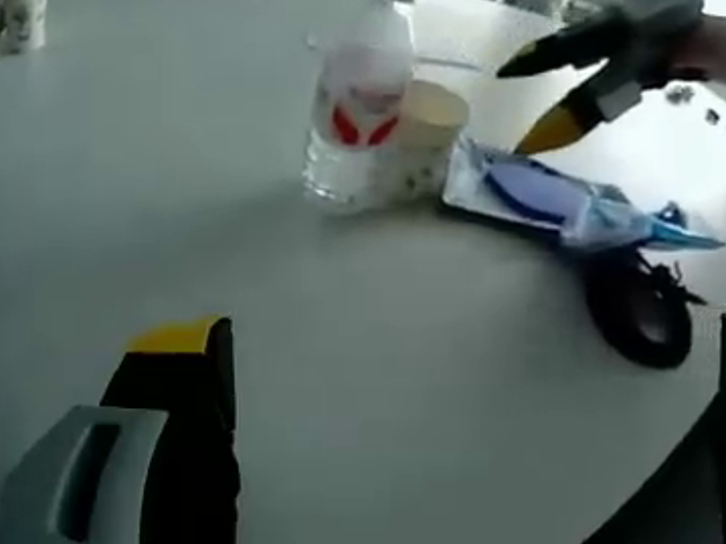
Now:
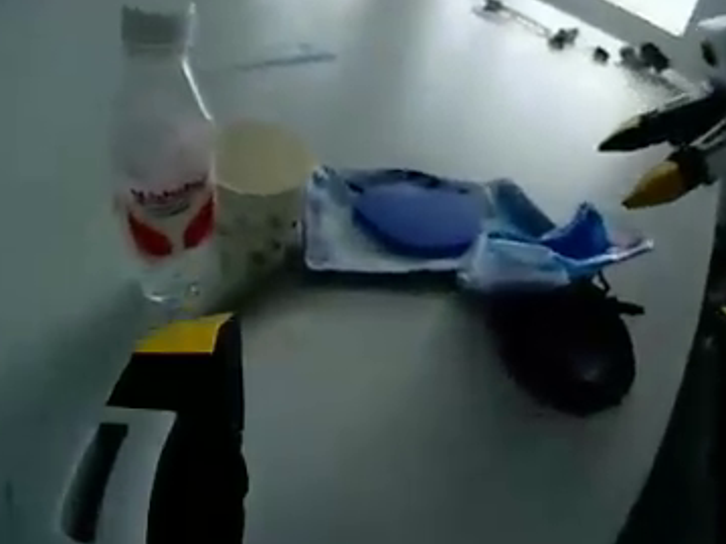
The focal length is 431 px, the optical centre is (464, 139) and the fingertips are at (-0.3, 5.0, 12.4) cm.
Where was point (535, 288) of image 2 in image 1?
[618, 242]
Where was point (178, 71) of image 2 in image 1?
[411, 16]
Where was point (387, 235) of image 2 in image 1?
[509, 196]
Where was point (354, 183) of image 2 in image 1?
[489, 155]
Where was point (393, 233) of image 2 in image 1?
[514, 195]
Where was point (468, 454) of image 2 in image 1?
[543, 367]
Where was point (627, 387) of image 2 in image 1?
[684, 356]
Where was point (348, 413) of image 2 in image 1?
[454, 311]
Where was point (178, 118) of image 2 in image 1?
[403, 47]
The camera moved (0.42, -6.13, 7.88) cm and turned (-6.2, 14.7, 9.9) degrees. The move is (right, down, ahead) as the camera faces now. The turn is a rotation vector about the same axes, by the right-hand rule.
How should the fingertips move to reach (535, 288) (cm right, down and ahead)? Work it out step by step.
Match in image 1: (618, 242)
Lens distortion: small
With the camera's turn undone = (618, 242) rotated by (6.2, -14.7, -9.9) degrees = (510, 173)
Disparity in y = 173 - 288 = -115 px
Pixels from centre = 173 - 139 = 34 px
Depth = (focal length * move down - pixels from centre * move ahead) / disparity = (431 * (-6.13) - 34 * 7.88) / (-115) = (-2642.03 - 267.92) / (-115) = -2909.95 / (-115) = 25.3 cm
Right of the camera ~ 4.4 cm
Down from the camera ~ 9.2 cm
Offset = (right, down, depth) - fingertips = (4.4, 9.2, 25.3) - (-0.3, 5.0, 12.4) = (4.7, 4.2, 12.9) cm
Between the fingers? no
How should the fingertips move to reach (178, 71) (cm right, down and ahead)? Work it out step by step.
Match in image 1: (411, 16)
Lens distortion: noticeable, but triangulation still works here
With the camera's turn undone = (411, 16) rotated by (6.2, -14.7, -9.9) degrees = (260, -25)
Disparity in y = -25 - 71 = -96 px
Pixels from centre = -25 - 139 = -164 px
Depth = (focal length * move down - pixels from centre * move ahead) / disparity = (431 * (-6.13) - (-164) * 7.88) / (-96) = (-2642.03 - (-1292.32)) / (-96) = -1349.71 / (-96) = 14.1 cm
Right of the camera ~ -11.3 cm
Down from the camera ~ -2.7 cm
Offset = (right, down, depth) - fingertips = (-11.3, -2.7, 14.1) - (-0.3, 5.0, 12.4) = (-11.0, -7.7, 1.7) cm
Between the fingers? no
